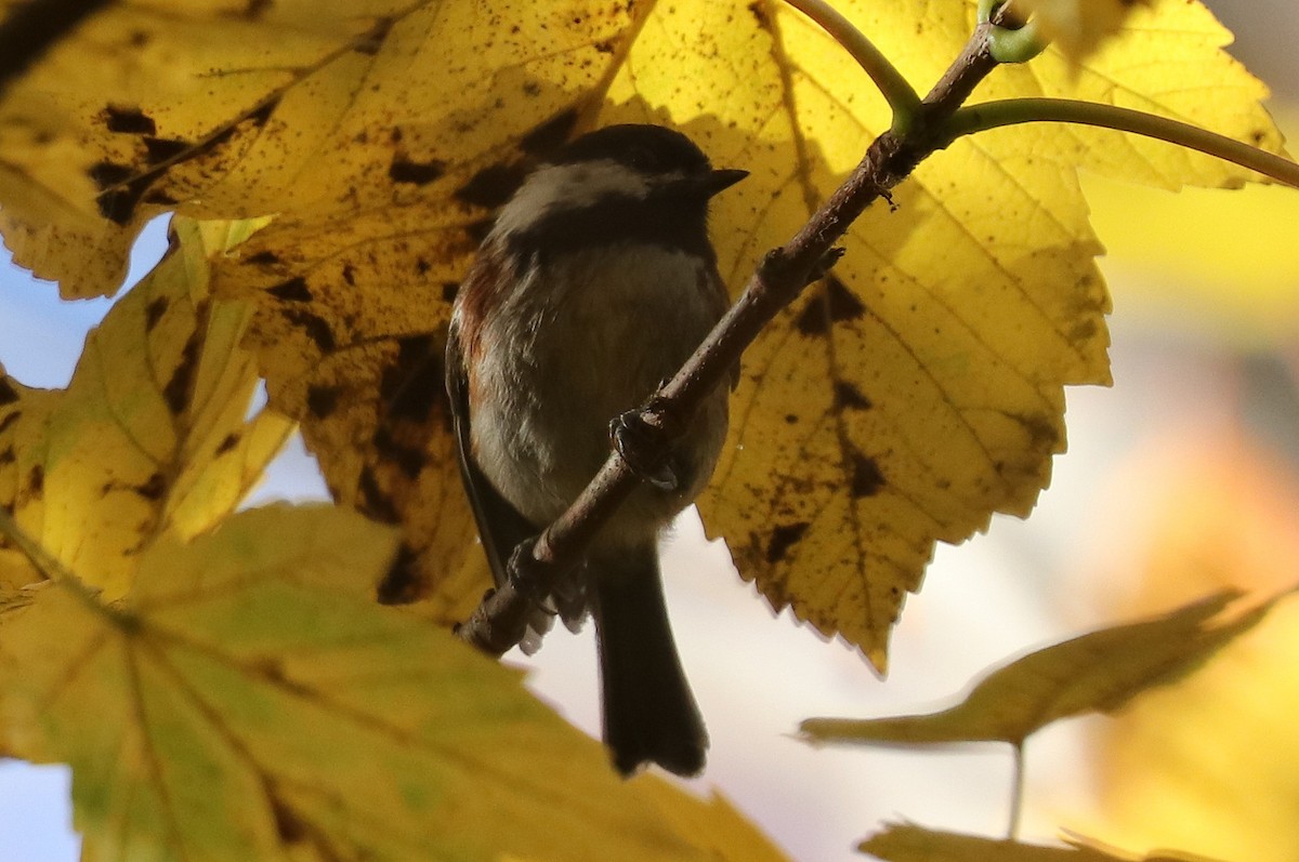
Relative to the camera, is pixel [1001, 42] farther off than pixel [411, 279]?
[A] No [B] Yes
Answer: A
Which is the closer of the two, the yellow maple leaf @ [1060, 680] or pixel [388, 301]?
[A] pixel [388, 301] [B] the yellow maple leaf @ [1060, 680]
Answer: B
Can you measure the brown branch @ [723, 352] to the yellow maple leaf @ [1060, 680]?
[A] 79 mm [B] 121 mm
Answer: A
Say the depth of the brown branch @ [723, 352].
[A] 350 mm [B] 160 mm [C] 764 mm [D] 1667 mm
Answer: A
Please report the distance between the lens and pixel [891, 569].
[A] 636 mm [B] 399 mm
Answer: B
